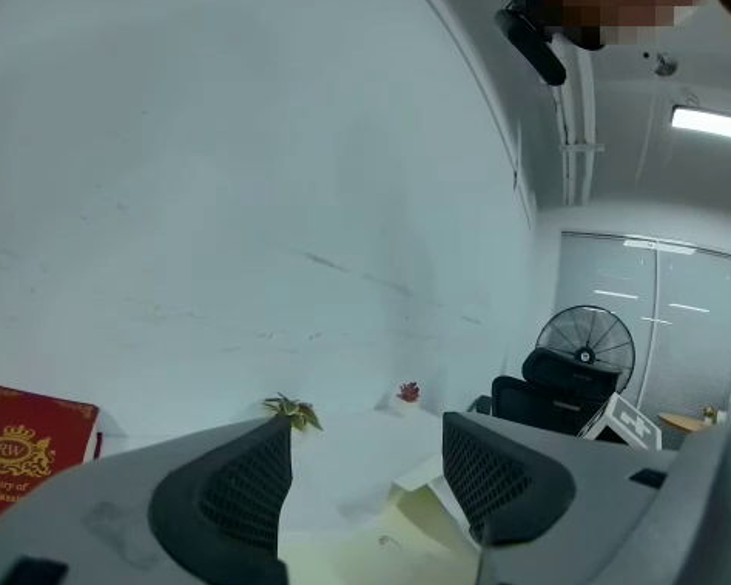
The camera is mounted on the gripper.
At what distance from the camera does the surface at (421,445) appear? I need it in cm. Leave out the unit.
40.8
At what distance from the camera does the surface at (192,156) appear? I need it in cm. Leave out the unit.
23.1
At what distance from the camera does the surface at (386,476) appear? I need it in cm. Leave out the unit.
29.6
